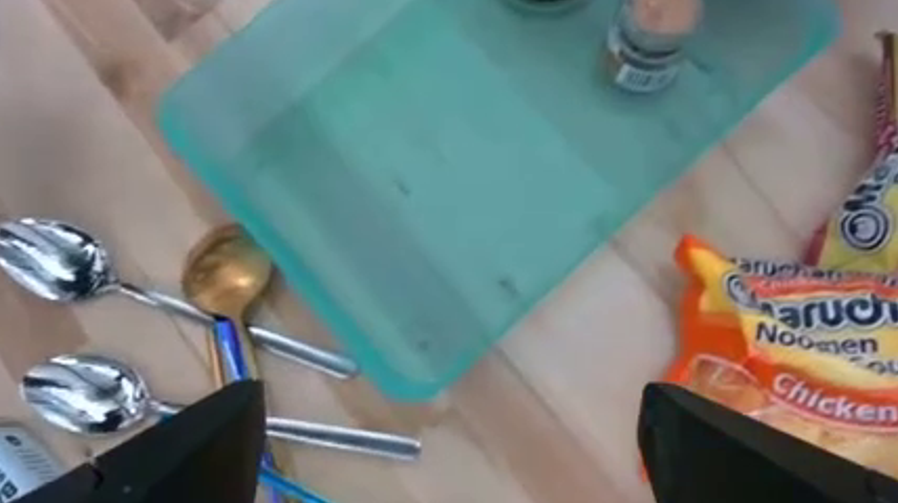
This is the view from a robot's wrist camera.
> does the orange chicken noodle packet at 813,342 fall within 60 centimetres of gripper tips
yes
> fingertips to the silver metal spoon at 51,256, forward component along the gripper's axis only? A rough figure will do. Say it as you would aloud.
twenty-five centimetres
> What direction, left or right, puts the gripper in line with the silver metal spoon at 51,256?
left
